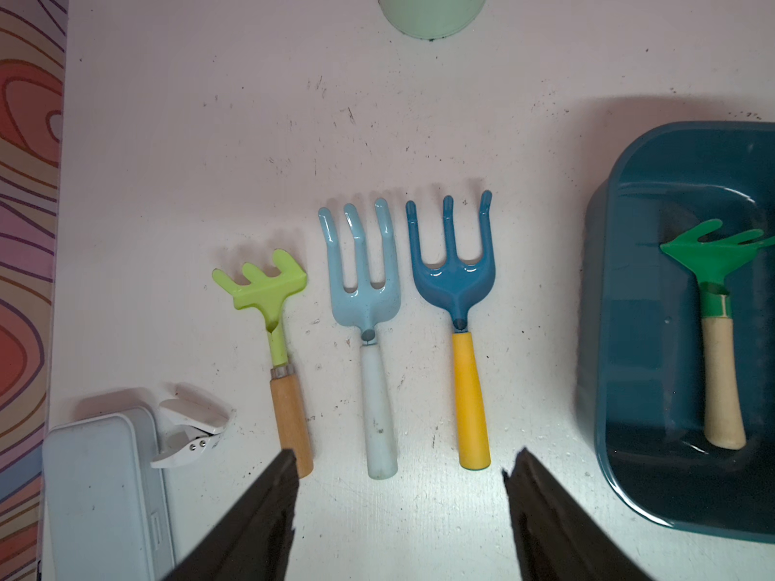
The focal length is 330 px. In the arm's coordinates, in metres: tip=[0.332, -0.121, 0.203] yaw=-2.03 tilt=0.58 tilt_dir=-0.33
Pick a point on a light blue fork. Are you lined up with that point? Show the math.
Light blue fork: pixel (366, 307)
Spot straight below the gripper: (420, 371)
Error right in the picture ≈ -0.046 m
Error up in the picture ≈ 0.053 m
Picture right, in the arm's axes = (cos(yaw), sin(yaw)) = (cos(-2.03), sin(-2.03)) = (-0.443, -0.896)
Picture up, in the arm's axes = (-sin(yaw), cos(yaw)) = (0.896, -0.443)
Move = error right × picture right + error up × picture up = -0.046 × (-0.443, -0.896) + 0.053 × (0.896, -0.443) = (0.068, 0.018) m
New position = tip + move = (0.332, -0.121) + (0.068, 0.018) = (0.400, -0.103) m
Length of the move = √(0.068² + 0.018²) = 0.070 m
Lined up (within 0.02 m)? 0.070 ≥ 0.02, so no
